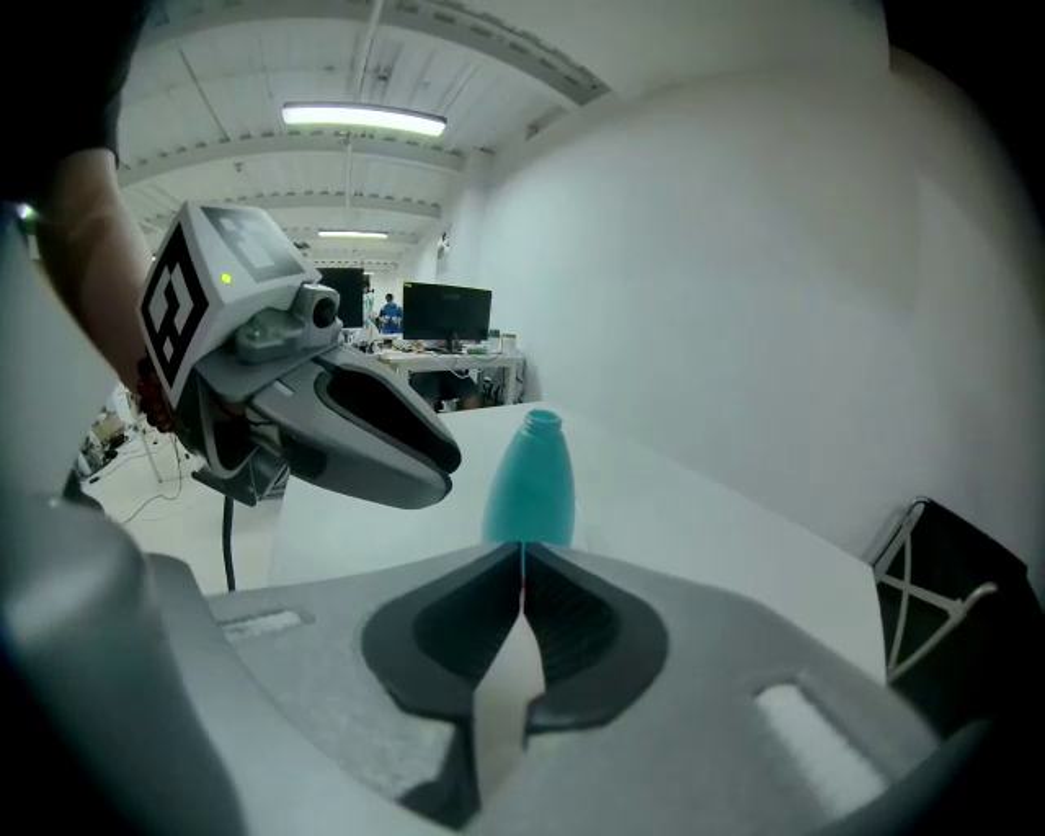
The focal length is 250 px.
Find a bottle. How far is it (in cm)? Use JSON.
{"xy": [531, 482], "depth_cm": 15.6}
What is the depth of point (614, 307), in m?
1.23
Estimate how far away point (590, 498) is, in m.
0.32
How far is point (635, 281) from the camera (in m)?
1.09
